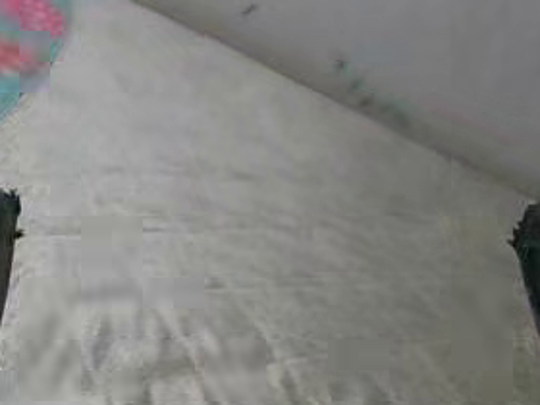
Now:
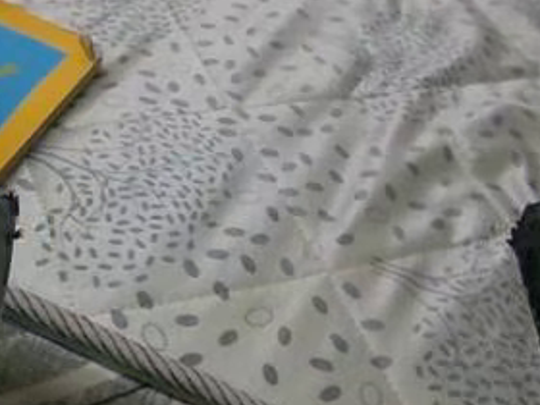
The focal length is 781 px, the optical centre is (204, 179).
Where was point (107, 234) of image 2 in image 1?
out of view
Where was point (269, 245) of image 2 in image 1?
out of view
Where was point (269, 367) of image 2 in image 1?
out of view
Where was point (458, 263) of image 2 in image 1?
out of view
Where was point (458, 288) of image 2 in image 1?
out of view
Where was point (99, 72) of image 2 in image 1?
out of view
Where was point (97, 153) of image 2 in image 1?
out of view
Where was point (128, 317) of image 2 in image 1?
out of view
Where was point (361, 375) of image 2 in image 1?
out of view
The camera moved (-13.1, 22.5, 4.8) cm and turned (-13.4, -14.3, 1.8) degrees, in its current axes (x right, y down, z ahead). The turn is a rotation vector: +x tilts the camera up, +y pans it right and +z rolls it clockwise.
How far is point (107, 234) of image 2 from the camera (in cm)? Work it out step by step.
Match in image 1: out of view, so can't triangulate
Depth ≈ 30.2 cm
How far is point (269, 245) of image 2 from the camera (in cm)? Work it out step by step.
Match in image 1: out of view, so can't triangulate
Depth ≈ 31.4 cm
